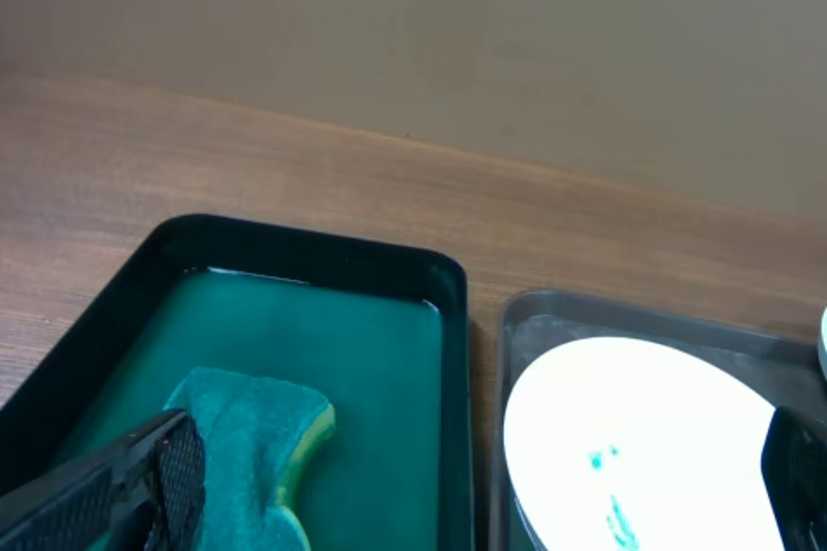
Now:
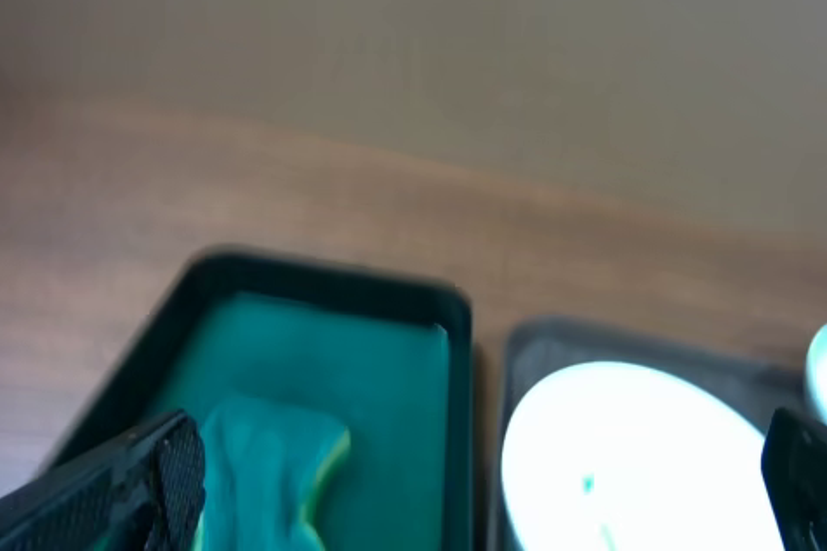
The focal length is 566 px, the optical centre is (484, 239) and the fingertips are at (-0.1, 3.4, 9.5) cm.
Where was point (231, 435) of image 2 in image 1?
[199, 410]
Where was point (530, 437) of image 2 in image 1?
[532, 410]
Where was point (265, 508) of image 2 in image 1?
[237, 486]
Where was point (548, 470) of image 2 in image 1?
[552, 444]
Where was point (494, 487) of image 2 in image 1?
[495, 465]
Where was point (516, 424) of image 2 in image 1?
[517, 399]
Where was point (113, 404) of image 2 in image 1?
[65, 378]
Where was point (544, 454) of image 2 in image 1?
[547, 427]
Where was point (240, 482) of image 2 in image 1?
[208, 459]
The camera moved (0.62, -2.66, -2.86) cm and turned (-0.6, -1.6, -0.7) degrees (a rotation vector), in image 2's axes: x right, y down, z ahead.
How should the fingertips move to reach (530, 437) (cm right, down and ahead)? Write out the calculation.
Match in image 1: (532, 410)
Lens distortion: small
Without the rotation = (532, 410) rotated by (0.6, 1.6, 0.7) degrees = (546, 405)
Shift in y = 405 - 437 = -32 px
Pixels from centre = 405 - 239 = 166 px
Depth = (focal length × move down - pixels from centre × move ahead) / shift = (566 × (-2.66) - 166 × (-2.86)) / (-32) = (-1505.56 - (-474.76)) / (-32) = -1030.8 / (-32) = 32.2 cm
Right of the camera = (x - centre x) × depth / focal length = (530 - 484) × 32.2 / 566 = 2.6 cm
Down from the camera = (y - centre y) × depth / focal length = (437 - 239) × 32.2 / 566 = 11.3 cm
From the fingertips = (right, down, depth) - fingertips = (2.6, 11.3, 32.2) - (-0.1, 3.4, 9.5) = (2.7, 7.9, 22.7) cm
Is that point where the fingertips would close? no
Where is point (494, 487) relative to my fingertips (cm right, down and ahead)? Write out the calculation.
Match in image 1: (495, 465)
Lens distortion: small
Without the rotation = (495, 465) rotated by (0.6, 1.6, 0.7) degrees = (508, 459)
Shift in y = 459 - 487 = -28 px
Pixels from centre = 459 - 239 = 220 px
Depth = (focal length × move down - pixels from centre × move ahead) / shift = (566 × (-2.66) - 220 × (-2.86)) / (-28) = (-1505.56 - (-629.2)) / (-28) = -876.36 / (-28) = 31.3 cm
Right of the camera = (x - centre x) × depth / focal length = (494 - 484) × 31.3 / 566 = 0.6 cm
Down from the camera = (y - centre y) × depth / focal length = (487 - 239) × 31.3 / 566 = 13.7 cm
From the fingertips = (right, down, depth) - fingertips = (0.6, 13.7, 31.3) - (-0.1, 3.4, 9.5) = (0.7, 10.3, 21.8) cm
Is that point where the fingertips would close? no
